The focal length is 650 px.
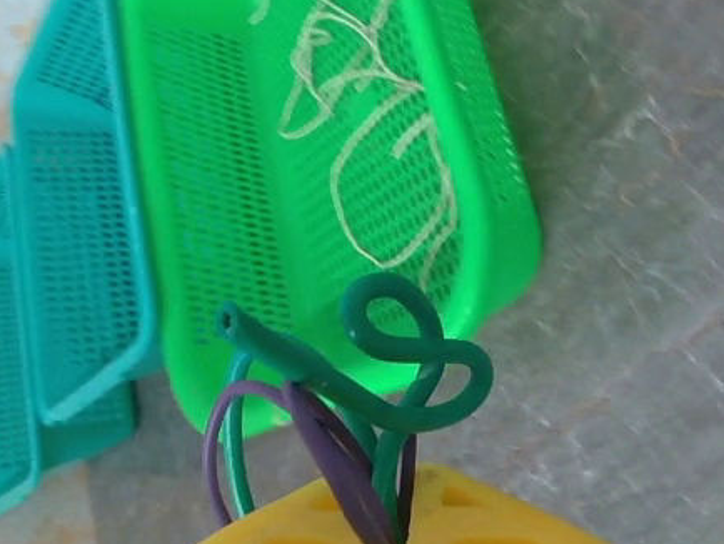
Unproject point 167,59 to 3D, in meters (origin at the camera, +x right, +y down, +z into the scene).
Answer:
(-0.141, -0.155, 0.479)

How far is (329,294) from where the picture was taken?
0.448 meters

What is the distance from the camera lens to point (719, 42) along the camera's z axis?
26.3cm

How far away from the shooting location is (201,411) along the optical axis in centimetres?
39.6

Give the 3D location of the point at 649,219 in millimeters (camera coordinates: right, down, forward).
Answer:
(130, -24, 286)

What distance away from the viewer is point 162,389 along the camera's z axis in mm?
648

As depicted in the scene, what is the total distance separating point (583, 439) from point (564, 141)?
0.147 meters

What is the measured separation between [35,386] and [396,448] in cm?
59.8

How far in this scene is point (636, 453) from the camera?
291 millimetres

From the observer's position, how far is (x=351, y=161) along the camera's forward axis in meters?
0.429

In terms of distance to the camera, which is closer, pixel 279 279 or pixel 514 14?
pixel 514 14

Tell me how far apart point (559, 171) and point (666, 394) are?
4.63 inches

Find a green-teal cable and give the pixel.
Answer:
[421, 356]

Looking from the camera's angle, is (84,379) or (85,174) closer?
(84,379)

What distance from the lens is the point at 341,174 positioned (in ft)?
1.437

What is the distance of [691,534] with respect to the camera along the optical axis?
272mm

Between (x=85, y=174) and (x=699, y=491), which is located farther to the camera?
(x=85, y=174)

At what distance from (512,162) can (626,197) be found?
57mm
